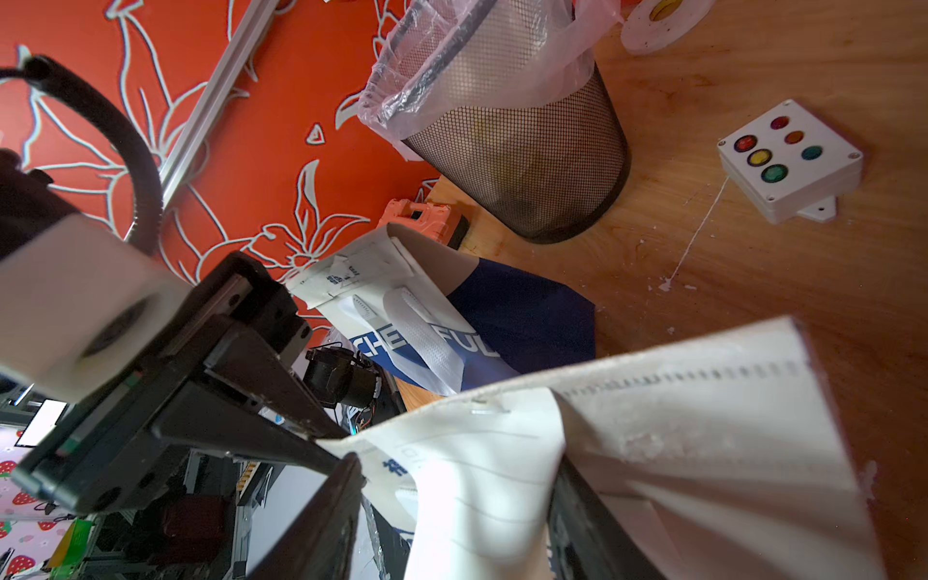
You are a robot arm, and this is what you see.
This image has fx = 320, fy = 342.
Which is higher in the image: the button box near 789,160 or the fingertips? The button box near 789,160
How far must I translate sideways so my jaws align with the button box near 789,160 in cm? right 27.2
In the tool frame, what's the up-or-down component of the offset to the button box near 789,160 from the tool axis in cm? up 5.3
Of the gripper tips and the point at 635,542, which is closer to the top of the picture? The gripper tips
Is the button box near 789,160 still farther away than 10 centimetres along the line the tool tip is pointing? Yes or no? Yes
